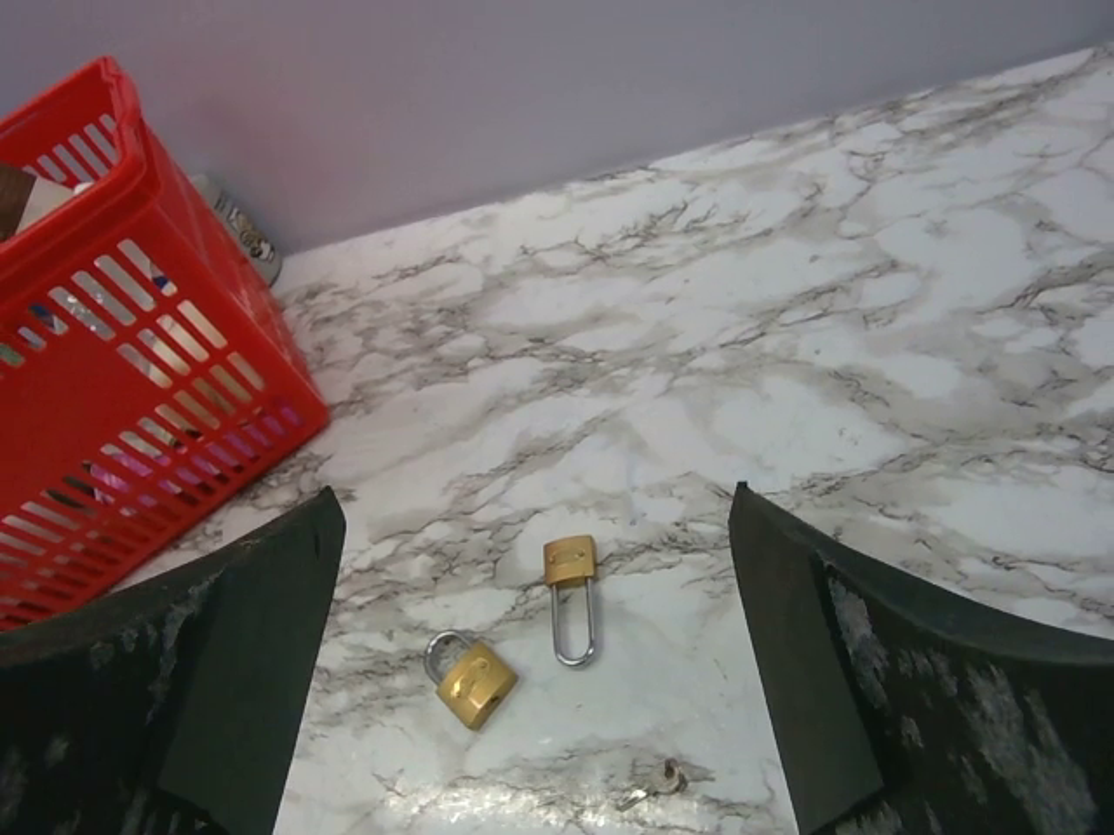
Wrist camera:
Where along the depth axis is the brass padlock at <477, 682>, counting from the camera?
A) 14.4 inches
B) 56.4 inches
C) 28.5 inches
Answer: A) 14.4 inches
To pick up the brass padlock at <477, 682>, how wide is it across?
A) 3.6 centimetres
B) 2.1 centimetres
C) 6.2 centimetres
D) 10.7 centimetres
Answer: A) 3.6 centimetres
